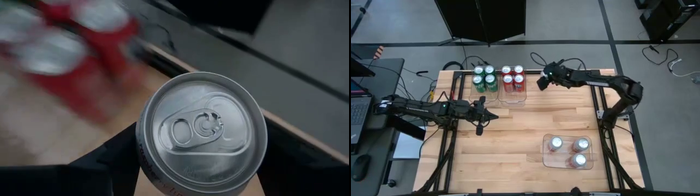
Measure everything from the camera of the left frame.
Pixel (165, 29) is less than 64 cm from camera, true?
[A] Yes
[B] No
B

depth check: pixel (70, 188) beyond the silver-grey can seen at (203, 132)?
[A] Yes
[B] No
B

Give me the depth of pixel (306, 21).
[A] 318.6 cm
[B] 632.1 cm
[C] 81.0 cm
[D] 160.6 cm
D

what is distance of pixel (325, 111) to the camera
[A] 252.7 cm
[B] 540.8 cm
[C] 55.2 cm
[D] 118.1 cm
D

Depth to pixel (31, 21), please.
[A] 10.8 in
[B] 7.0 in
B

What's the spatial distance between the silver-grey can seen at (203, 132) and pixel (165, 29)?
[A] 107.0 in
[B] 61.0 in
B

